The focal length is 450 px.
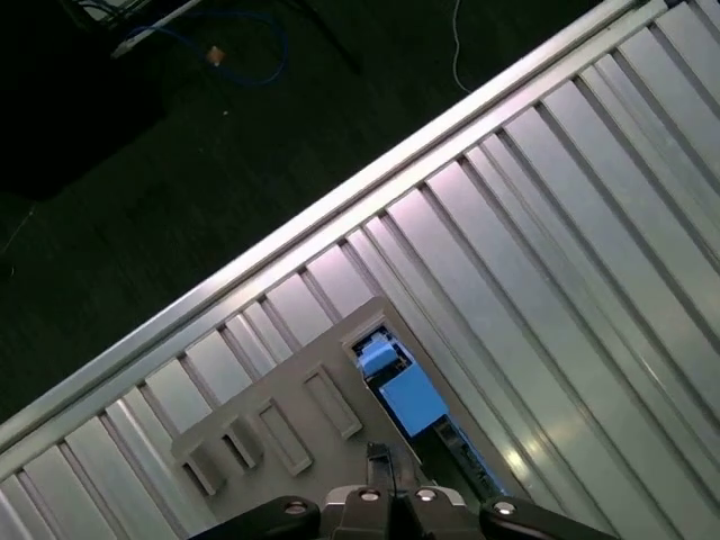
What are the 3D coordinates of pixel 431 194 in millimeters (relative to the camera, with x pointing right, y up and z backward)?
(58, 67, -367)

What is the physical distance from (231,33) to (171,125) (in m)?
0.300

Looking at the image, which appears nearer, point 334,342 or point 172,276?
point 334,342

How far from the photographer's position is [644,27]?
36.9cm

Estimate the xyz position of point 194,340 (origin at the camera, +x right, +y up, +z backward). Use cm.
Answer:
(-13.4, -5.2, -35.8)

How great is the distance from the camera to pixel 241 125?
3.884 ft

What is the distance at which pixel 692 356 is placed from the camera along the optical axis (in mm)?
356

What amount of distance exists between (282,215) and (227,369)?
846 millimetres

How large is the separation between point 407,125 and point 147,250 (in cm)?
76.1

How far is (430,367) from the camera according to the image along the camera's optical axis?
0.348m

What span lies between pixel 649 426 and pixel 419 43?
1128 millimetres

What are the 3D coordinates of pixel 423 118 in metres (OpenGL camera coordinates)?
(0.167, 0.416, -1.178)

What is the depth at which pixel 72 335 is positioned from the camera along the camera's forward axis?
1.162 m

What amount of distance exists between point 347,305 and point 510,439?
169 millimetres

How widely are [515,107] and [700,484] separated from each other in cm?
33.8

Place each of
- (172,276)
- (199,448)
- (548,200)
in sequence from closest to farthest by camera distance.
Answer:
(199,448) < (548,200) < (172,276)

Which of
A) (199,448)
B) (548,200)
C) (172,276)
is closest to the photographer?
(199,448)

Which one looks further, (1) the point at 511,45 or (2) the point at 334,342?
(1) the point at 511,45

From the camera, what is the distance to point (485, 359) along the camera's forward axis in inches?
14.10

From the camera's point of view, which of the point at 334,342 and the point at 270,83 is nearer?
the point at 334,342

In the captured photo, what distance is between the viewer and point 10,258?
116.7 centimetres

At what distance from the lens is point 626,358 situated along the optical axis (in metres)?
0.356

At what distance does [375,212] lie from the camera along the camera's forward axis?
0.363 m
